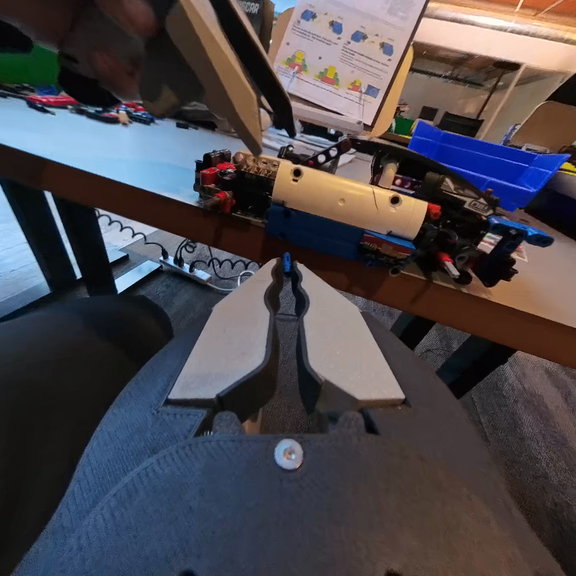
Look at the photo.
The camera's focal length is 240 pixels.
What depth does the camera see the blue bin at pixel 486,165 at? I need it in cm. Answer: 58.3 centimetres.
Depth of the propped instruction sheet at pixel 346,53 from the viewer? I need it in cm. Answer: Close to 58.5 centimetres.
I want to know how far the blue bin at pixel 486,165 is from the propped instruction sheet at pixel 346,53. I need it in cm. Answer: About 43.4 centimetres, straight-line.
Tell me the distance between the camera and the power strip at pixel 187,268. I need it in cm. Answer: Maybe 114.8 centimetres.
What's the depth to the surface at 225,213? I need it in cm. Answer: The depth is 18.6 centimetres.
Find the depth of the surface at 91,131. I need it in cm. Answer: Close to 30.2 centimetres.
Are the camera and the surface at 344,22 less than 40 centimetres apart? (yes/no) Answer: no
